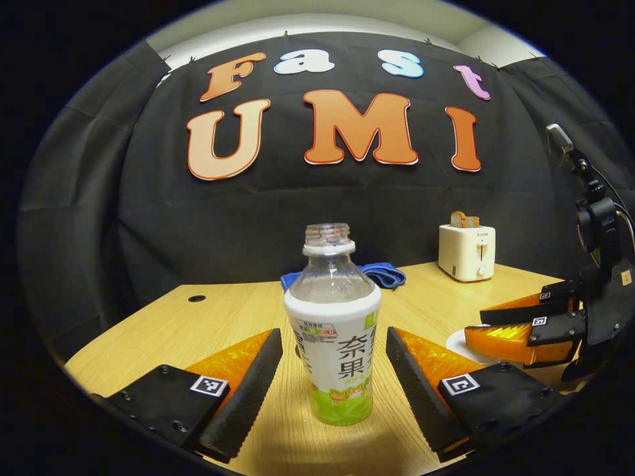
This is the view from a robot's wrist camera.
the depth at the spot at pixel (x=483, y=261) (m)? 0.418 m
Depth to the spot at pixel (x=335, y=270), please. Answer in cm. 12.4 cm
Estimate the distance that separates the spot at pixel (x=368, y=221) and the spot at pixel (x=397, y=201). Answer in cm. 11.1 cm
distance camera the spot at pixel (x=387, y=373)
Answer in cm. 19.2 cm
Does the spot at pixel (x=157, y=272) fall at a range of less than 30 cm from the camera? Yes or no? No
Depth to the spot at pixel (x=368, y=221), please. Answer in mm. 598 mm
